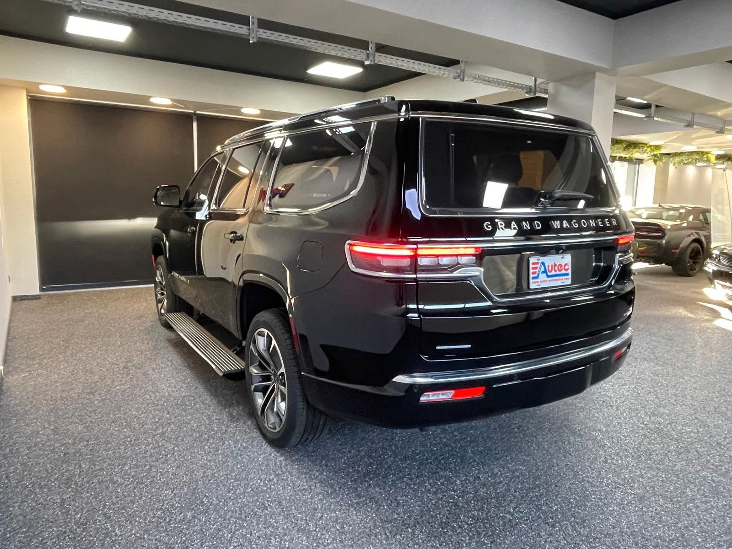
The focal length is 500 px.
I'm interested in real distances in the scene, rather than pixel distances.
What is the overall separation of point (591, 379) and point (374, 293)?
1180 millimetres

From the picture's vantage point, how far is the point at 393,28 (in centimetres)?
412

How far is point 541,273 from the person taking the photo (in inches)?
84.4

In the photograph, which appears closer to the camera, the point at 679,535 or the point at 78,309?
the point at 679,535

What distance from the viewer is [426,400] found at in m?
1.95

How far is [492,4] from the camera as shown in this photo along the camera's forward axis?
4395 mm

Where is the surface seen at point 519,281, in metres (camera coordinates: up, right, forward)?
(-0.03, 0.63, 2.07)

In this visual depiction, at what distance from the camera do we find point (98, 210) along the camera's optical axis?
7156 millimetres

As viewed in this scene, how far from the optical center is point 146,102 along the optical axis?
7.00 metres

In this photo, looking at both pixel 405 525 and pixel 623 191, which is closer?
pixel 405 525

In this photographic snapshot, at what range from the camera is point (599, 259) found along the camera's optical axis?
7.79ft

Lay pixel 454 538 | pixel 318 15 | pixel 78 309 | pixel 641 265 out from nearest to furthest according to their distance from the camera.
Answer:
pixel 454 538 → pixel 318 15 → pixel 78 309 → pixel 641 265

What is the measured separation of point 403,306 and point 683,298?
684cm

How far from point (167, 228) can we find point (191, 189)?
1.64 feet

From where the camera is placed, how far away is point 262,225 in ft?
8.95

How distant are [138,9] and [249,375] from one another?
3097 millimetres

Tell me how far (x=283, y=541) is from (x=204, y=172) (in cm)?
296

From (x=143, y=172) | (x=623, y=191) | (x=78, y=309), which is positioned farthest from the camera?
(x=623, y=191)

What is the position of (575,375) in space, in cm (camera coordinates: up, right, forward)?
(-46, 95, 226)

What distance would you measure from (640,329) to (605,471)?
11.1ft

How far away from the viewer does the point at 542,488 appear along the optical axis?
2.40 m

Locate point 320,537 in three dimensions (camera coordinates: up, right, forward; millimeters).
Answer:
(-1064, -184, 2025)
